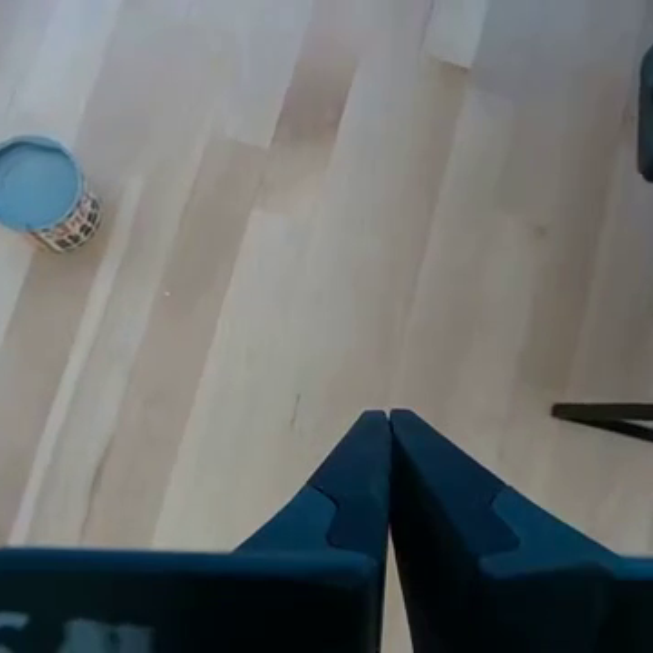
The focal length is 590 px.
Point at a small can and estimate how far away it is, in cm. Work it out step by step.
Location: (35, 193)
Edge pixels: (8, 227), (75, 159)
Size in the image = sqrt((75 - 8)**2 + (227 - 159)**2) = 95 px
True size ~ 6.2 cm
Depth = focal length * true size / size in the image = 590 * 6.2 / 95 = 38.5 cm
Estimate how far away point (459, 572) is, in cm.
6.4
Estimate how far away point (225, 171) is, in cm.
45.6
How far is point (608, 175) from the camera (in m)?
0.504
